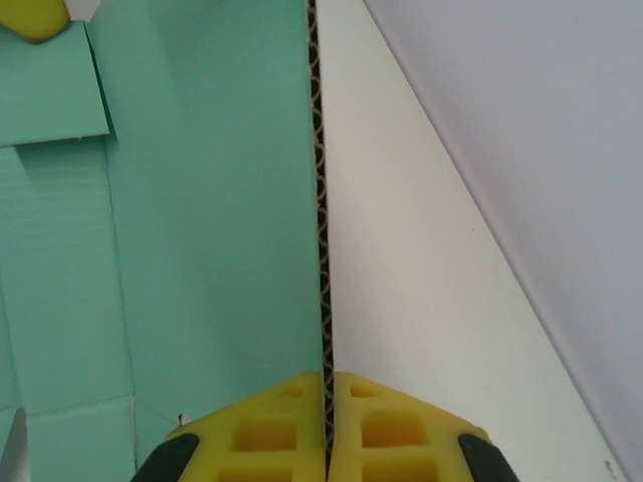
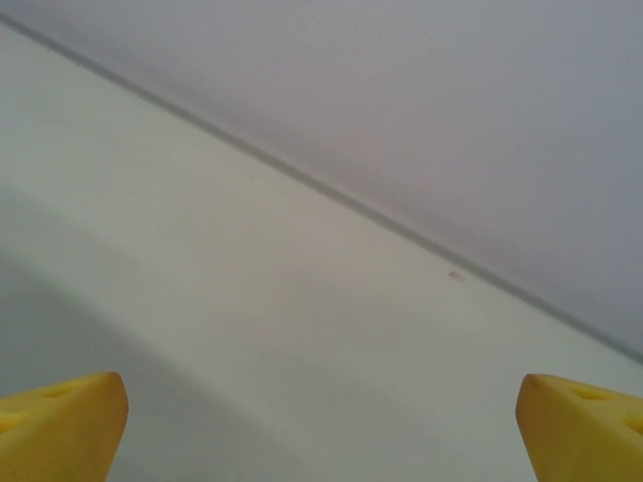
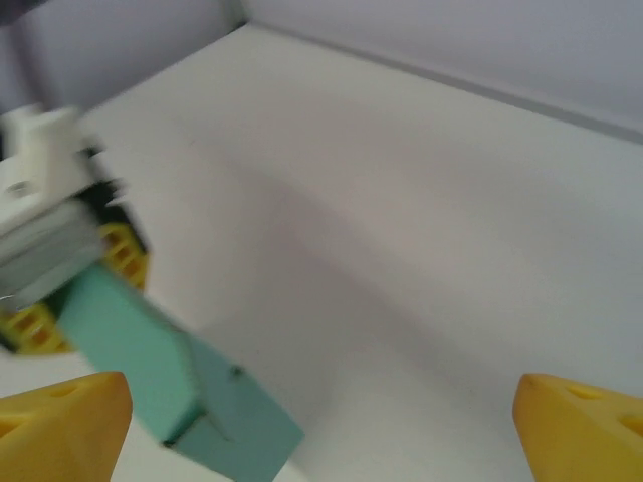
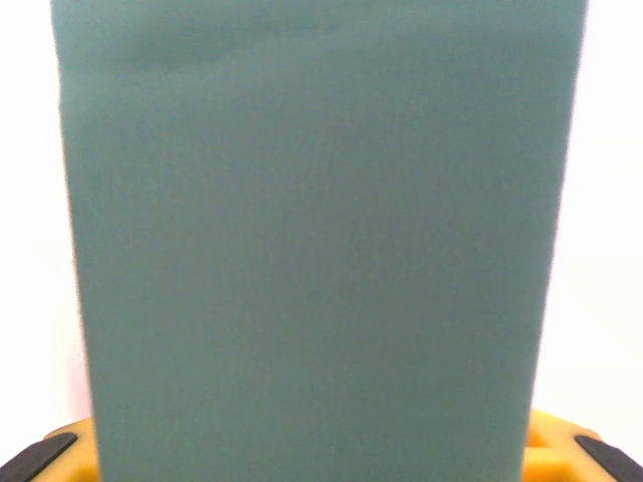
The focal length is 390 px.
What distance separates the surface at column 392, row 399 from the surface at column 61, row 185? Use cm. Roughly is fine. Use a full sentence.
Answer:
The surface at column 392, row 399 and the surface at column 61, row 185 are 10 centimeters apart.
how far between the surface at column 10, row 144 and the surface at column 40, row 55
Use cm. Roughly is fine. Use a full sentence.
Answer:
The direct distance between the surface at column 10, row 144 and the surface at column 40, row 55 works out to 2 centimeters.
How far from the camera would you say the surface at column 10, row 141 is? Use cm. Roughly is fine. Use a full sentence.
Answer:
The z-distance from the camera to the surface at column 10, row 141 is 9 centimeters.
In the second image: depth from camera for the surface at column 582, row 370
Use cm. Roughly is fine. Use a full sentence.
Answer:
Looking through the camera, the surface at column 582, row 370 is about 42 centimeters away.
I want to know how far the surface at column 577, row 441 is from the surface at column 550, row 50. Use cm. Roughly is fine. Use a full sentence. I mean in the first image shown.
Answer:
The surface at column 577, row 441 and the surface at column 550, row 50 are 41 centimeters apart.
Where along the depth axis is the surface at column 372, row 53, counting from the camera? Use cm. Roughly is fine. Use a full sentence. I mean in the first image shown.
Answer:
The picture puts the surface at column 372, row 53 at a depth of 48 centimeters.
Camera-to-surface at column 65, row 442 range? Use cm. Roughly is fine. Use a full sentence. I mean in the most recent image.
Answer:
The surface at column 65, row 442 appears at a camera distance of 6 centimeters.
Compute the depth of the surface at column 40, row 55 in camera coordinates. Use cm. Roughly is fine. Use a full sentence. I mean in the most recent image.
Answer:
The estimated depth of the surface at column 40, row 55 from the camera is 10 centimeters.
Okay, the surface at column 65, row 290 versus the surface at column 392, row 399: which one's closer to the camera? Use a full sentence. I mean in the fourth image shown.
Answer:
Of the surface at column 65, row 290 and the surface at column 392, row 399, nearest the camera position is the surface at column 392, row 399.
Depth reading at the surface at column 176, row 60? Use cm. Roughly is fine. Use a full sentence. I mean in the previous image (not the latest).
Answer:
The surface at column 176, row 60 has a depth from the camera of 75 centimeters.
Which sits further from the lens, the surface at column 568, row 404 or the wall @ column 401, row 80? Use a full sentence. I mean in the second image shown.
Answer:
Of the wall @ column 401, row 80 and the surface at column 568, row 404, the camera is farther from the wall @ column 401, row 80.
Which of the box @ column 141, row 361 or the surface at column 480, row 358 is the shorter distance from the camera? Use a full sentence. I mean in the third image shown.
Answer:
Of the box @ column 141, row 361 and the surface at column 480, row 358, the shallower in depth is the box @ column 141, row 361.
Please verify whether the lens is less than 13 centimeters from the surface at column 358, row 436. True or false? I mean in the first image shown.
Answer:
true
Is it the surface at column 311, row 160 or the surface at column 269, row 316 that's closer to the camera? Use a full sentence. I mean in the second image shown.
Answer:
Of the surface at column 311, row 160 and the surface at column 269, row 316, the one in front from the camera's view is the surface at column 269, row 316.
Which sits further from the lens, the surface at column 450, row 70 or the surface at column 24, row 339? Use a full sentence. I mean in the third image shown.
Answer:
When the surface at column 24, row 339 and the surface at column 450, row 70 are compared by camera distance, the farther is the surface at column 450, row 70.
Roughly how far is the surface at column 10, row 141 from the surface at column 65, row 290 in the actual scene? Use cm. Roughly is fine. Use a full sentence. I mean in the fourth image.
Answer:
The surface at column 10, row 141 and the surface at column 65, row 290 are 4 centimeters apart.
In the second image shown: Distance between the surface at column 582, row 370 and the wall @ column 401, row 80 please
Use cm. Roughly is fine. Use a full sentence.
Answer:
The distance separating the surface at column 582, row 370 and the wall @ column 401, row 80 is roughly 38 centimeters.
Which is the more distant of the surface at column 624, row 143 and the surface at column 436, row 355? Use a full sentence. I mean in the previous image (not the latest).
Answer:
Out of the surface at column 624, row 143 and the surface at column 436, row 355, the one further from the camera is the surface at column 624, row 143.
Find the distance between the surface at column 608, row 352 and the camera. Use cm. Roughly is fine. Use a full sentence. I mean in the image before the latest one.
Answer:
In camera coordinates, the surface at column 608, row 352 has a depth of 27 centimeters.
